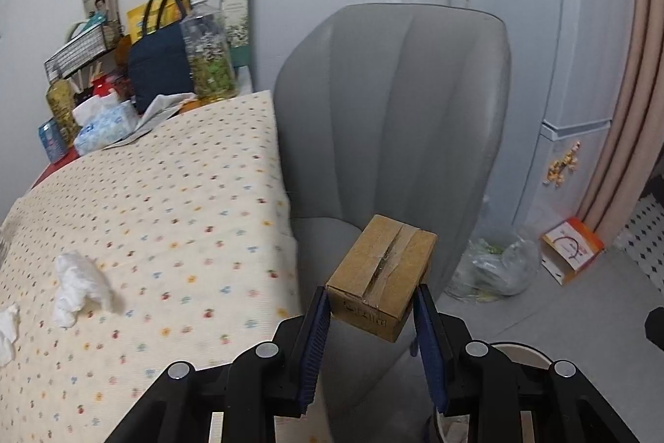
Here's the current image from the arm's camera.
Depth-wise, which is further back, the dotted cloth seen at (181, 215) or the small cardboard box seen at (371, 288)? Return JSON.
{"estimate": "dotted cloth"}
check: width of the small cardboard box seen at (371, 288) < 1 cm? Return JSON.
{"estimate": false}
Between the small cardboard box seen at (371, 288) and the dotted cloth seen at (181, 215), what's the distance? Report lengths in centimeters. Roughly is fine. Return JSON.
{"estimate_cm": 23}
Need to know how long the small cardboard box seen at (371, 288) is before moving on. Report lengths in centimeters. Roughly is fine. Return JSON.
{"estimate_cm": 5}
